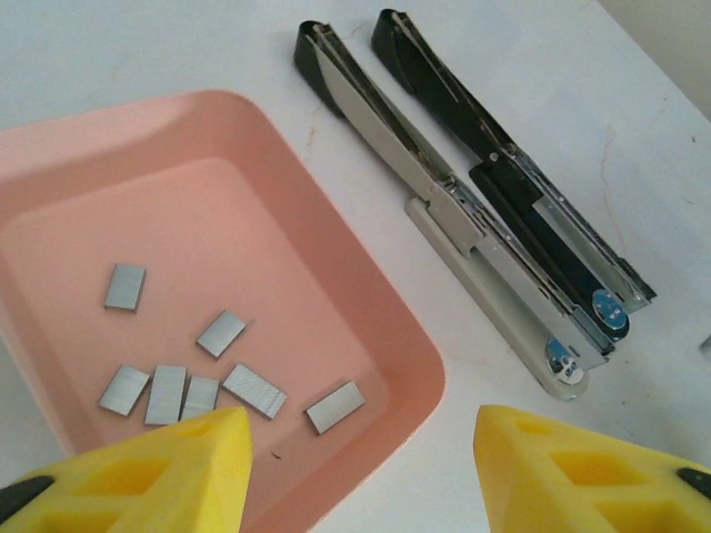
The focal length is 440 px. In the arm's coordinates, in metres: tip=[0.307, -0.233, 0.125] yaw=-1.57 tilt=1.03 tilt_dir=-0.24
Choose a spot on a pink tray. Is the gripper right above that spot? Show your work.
Pink tray: pixel (186, 188)
Going straight down, the gripper lands at: (268, 474)
Error right in the picture ≈ -0.057 m
Error up in the picture ≈ 0.132 m
Picture right, in the arm's axes = (cos(yaw), sin(yaw)) = (cos(-1.57), sin(-1.57)) = (0.001, -1.000)
Picture up, in the arm's axes = (-sin(yaw), cos(yaw)) = (1.000, 0.001)
Move = error right * picture right + error up * picture up = -0.057 * (0.001, -1.000) + 0.132 * (1.000, 0.001) = (0.132, 0.057) m
Target = tip + move = (0.307, -0.233) + (0.132, 0.057) = (0.439, -0.176) m
Distance to move = sqrt(0.132^2 + 0.057^2) = 0.144 m
Lined up (within 0.02 m)? 0.144 >= 0.02, so no
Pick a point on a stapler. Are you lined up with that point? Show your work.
Stapler: pixel (544, 277)
Going straight down, the gripper lands at: (268, 474)
Error right in the picture ≈ 0.142 m
Error up in the picture ≈ 0.104 m
Picture right, in the arm's axes = (cos(yaw), sin(yaw)) = (cos(-1.57), sin(-1.57)) = (0.001, -1.000)
Picture up, in the arm's axes = (-sin(yaw), cos(yaw)) = (1.000, 0.001)
Move = error right * picture right + error up * picture up = 0.142 * (0.001, -1.000) + 0.104 * (1.000, 0.001) = (0.104, -0.142) m
Target = tip + move = (0.307, -0.233) + (0.104, -0.142) = (0.411, -0.375) m
Distance to move = sqrt(0.104^2 + (-0.142)^2) = 0.176 m
Lined up (within 0.02 m)? 0.176 >= 0.02, so no
